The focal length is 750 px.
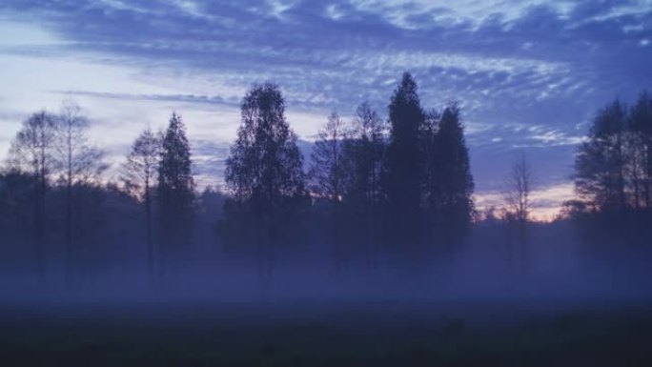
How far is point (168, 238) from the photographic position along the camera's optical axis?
59.9m

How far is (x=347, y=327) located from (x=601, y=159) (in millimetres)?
46677

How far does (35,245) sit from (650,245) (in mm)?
49412

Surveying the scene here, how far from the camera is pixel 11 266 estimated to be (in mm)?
61469

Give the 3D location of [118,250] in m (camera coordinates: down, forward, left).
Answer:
(6.27, 70.56, 19.47)

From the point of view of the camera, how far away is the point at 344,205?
61438mm

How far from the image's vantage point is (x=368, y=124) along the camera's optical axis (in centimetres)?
6294

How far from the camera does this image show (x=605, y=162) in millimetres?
63688

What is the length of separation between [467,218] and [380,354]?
48.1m

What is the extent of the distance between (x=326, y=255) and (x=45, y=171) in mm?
24573

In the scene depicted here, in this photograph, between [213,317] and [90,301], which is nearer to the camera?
[213,317]

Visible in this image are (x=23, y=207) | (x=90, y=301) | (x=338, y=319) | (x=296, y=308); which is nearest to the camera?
(x=338, y=319)

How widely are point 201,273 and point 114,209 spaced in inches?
369

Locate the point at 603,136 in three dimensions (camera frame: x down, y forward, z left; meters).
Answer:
(-3.98, 64.06, -23.69)

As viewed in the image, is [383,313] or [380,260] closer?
[383,313]

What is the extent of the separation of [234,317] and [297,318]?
2.27 meters

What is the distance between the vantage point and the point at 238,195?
190 feet

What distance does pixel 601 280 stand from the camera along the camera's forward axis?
63750 millimetres

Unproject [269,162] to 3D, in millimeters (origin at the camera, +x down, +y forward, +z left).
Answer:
(-1605, 57500, 4341)

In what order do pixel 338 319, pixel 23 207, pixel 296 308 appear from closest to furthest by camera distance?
1. pixel 338 319
2. pixel 296 308
3. pixel 23 207

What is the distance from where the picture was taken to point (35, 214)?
184 feet

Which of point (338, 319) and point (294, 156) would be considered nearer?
point (338, 319)

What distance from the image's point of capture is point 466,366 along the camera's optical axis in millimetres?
16609
